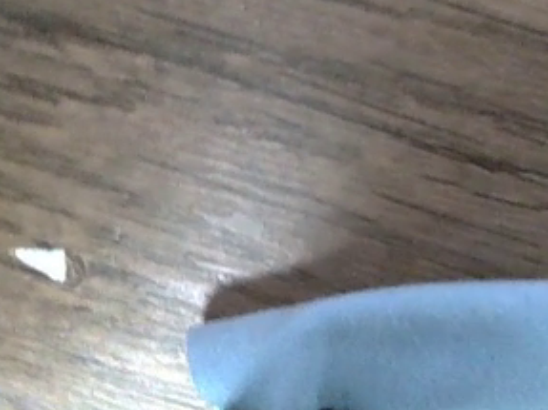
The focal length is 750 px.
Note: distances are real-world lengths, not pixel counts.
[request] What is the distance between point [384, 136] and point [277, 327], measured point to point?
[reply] About 28 mm
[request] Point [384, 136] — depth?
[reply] About 85 mm
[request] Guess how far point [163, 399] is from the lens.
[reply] About 108 mm
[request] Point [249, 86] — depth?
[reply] About 87 mm
